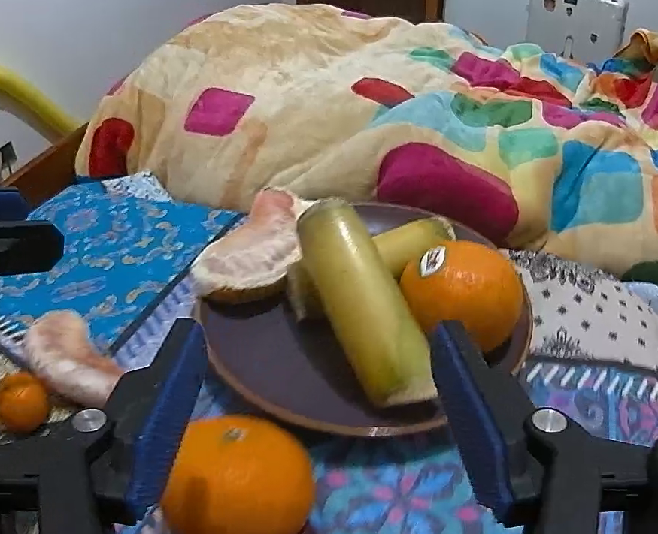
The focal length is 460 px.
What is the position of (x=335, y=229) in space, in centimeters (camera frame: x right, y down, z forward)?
(0.3, -1.9, 23.4)

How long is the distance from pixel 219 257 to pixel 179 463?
5.58 inches

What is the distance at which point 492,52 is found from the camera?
90.7cm

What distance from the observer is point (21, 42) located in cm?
103.9

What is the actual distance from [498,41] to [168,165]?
1703 millimetres

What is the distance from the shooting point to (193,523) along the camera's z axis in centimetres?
14.8

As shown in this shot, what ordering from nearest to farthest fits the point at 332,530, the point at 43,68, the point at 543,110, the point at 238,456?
the point at 238,456 → the point at 332,530 → the point at 543,110 → the point at 43,68

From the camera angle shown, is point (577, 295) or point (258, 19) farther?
point (258, 19)

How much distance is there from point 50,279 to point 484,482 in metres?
0.333

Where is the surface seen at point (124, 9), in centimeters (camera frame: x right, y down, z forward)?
(-75.6, -93.4, 140.3)

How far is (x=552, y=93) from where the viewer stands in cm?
77.7

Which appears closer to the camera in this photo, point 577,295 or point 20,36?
point 577,295

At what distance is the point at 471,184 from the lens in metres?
0.443

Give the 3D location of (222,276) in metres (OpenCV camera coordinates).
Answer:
(-0.061, 0.006, 0.261)

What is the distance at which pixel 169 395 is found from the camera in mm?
91

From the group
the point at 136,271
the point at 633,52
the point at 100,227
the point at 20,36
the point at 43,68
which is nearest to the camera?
the point at 136,271

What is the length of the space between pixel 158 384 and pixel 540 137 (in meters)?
0.552

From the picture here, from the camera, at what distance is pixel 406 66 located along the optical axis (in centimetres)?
73.7

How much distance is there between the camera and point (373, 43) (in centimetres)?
83.8

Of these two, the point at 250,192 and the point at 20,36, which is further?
the point at 20,36

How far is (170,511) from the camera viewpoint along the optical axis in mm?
153

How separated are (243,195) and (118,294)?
10.29 inches

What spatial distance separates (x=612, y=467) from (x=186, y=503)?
140 millimetres
